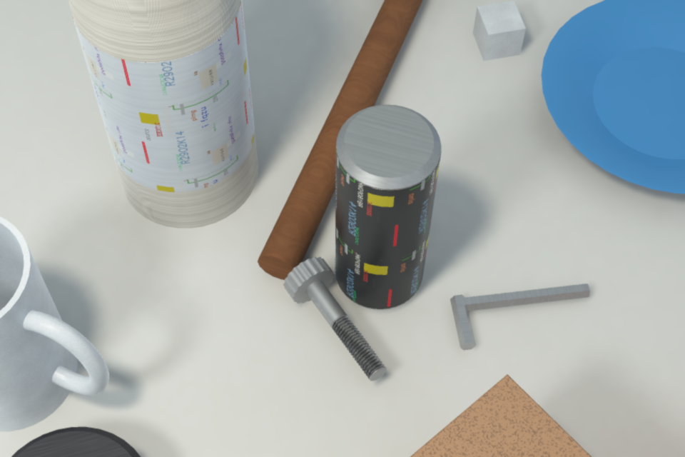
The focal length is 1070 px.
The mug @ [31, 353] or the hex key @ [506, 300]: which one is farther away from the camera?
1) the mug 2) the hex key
2) the hex key
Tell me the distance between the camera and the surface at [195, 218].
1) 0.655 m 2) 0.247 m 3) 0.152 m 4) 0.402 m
1) 0.655 m
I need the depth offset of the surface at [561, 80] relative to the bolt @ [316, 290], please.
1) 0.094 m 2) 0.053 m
1) 0.094 m
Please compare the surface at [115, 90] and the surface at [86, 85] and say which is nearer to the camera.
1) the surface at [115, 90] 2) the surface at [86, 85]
1) the surface at [115, 90]
